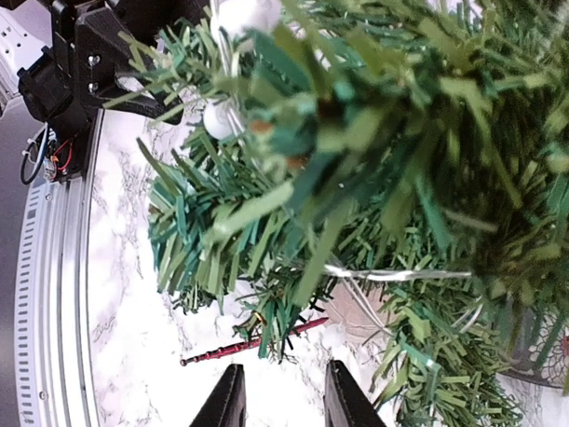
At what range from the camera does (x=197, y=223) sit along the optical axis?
0.085 meters

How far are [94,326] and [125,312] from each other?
4.4 centimetres

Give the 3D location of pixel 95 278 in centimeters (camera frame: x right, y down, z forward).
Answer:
(-22.4, 7.6, 33.0)

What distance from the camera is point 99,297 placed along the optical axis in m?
0.320

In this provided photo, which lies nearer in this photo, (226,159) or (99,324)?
(226,159)

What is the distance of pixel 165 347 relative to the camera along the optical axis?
0.297 meters

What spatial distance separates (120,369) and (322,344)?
215mm

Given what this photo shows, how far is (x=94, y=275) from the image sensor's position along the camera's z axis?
0.332 m

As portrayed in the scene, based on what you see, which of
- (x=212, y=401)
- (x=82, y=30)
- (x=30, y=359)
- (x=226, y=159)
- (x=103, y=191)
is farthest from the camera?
(x=103, y=191)

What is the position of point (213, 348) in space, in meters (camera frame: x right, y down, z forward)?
(-0.071, 0.135, 0.299)

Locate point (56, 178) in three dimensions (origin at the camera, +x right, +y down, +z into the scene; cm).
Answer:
(-33.6, -5.2, 39.0)

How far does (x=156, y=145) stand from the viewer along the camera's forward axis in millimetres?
421

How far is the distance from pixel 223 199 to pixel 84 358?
330 mm

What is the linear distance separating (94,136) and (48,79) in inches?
5.12

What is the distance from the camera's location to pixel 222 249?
0.085 metres

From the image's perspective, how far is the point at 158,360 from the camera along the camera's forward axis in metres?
0.290

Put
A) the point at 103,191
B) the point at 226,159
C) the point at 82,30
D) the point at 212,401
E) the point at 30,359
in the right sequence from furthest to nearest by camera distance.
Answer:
the point at 103,191, the point at 30,359, the point at 82,30, the point at 226,159, the point at 212,401

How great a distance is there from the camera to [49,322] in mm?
303

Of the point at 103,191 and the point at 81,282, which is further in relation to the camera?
the point at 103,191

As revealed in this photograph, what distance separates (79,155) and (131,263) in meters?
0.206

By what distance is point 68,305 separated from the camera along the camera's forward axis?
1.030ft

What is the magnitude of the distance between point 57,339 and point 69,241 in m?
0.129

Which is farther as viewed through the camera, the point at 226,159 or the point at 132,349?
the point at 132,349
